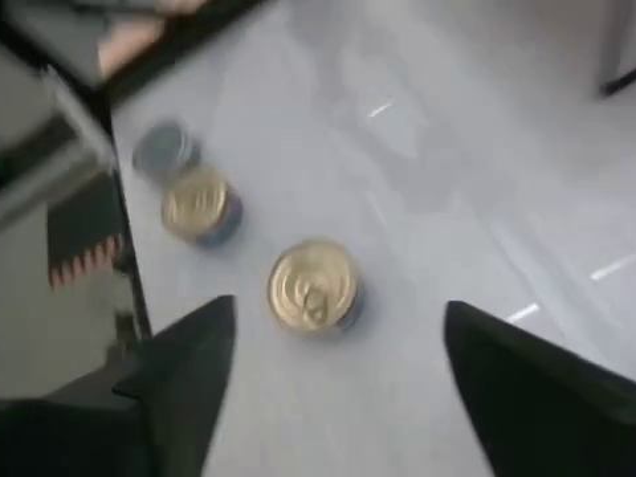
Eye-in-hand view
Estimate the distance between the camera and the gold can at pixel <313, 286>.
39.2 cm

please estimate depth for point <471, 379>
9.3 cm

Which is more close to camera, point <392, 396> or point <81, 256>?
point <392, 396>

